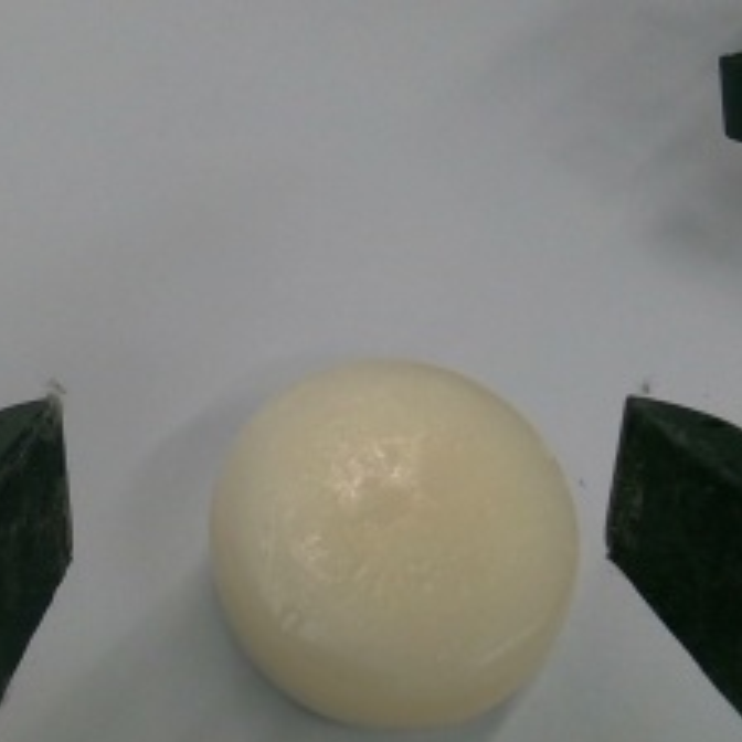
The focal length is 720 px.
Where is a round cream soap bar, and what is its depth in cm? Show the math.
Position in the image: (395, 521)
Opposite edges: (394, 362), (394, 727)
Size in the image = 727 - 362 = 365 px
True size ≈ 6.6 cm
Distance from the camera = focal length × true size / size in the image = 720 × 6.6 / 365 = 13.0 cm
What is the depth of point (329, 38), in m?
0.256
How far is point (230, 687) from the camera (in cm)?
14.1
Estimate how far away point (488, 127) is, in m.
0.235
